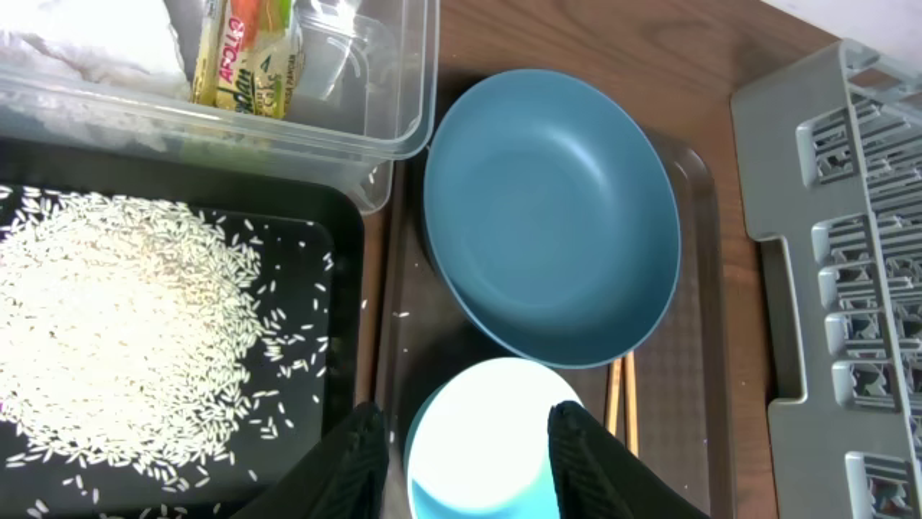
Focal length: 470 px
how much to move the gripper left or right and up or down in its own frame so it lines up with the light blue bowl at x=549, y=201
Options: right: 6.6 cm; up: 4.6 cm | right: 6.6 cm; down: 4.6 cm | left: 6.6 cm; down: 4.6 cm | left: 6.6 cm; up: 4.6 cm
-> right: 6.6 cm; down: 4.6 cm
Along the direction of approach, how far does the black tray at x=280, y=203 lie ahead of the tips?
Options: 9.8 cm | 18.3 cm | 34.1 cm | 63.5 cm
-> 18.3 cm
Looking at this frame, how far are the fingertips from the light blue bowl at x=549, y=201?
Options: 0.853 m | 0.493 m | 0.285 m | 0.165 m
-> 0.285 m
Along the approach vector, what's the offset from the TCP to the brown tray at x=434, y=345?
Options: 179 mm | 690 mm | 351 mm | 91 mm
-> 179 mm
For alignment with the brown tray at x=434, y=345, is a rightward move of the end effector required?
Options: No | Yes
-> No
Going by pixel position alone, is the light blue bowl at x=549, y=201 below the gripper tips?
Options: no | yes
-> no
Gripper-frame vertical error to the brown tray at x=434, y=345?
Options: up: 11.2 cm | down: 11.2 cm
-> down: 11.2 cm
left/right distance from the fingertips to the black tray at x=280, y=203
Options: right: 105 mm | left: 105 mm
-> left: 105 mm
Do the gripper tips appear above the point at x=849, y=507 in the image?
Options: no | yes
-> yes
